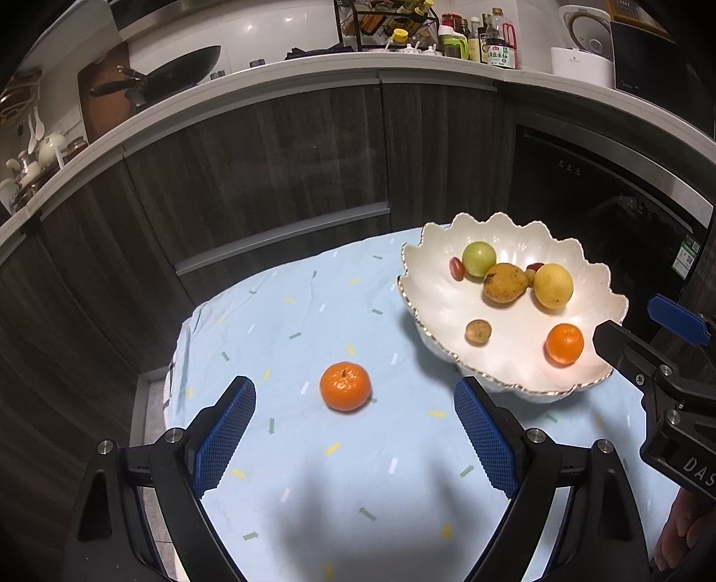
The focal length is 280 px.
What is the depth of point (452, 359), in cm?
21.7
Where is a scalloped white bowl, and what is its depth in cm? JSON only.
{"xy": [513, 362], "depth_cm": 25.1}
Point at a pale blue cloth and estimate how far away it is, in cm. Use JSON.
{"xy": [294, 488], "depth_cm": 19.4}
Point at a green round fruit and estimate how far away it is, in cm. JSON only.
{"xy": [478, 255], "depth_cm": 32.4}
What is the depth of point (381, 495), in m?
0.186
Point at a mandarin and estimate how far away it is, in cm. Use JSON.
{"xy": [344, 380], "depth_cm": 23.5}
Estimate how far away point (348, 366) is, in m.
0.245
